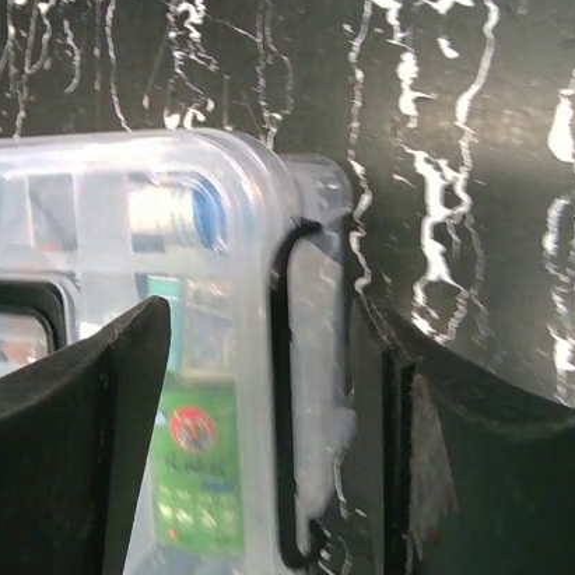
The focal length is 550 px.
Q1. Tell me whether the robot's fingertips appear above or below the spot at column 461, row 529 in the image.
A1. above

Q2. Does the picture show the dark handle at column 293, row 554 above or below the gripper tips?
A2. below

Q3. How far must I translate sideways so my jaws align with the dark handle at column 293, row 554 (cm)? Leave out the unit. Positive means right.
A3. 0.8

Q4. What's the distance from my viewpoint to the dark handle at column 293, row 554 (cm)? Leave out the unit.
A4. 16.8

